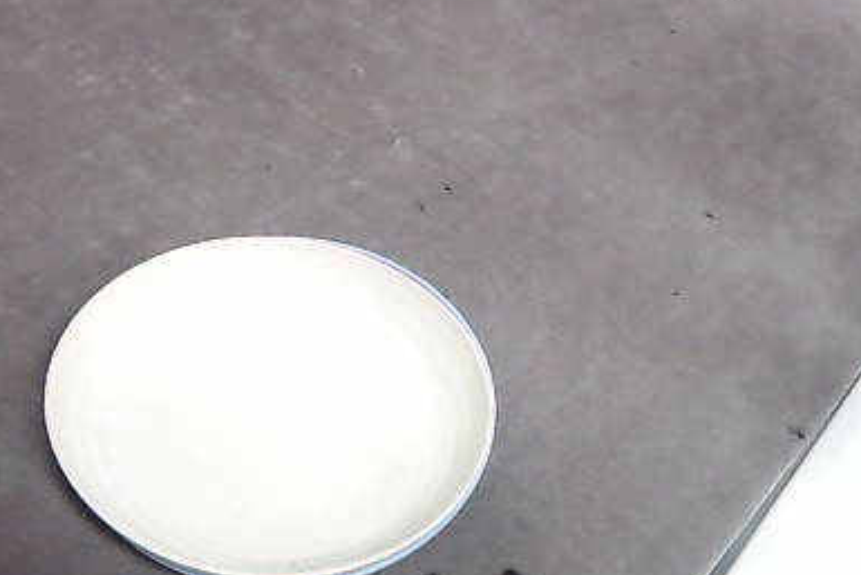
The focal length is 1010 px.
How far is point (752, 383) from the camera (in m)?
0.560
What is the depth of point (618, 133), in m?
0.668
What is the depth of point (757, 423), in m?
0.544
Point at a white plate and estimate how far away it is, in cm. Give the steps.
Pixel: (269, 408)
Opposite edges: (45, 413), (495, 413)
Span in pixels = 495 - 45 = 450 px
True span ≈ 21.1 cm
Distance = focal length · true span / span in pixels = 1010 · 21.1 / 450 = 47.4 cm
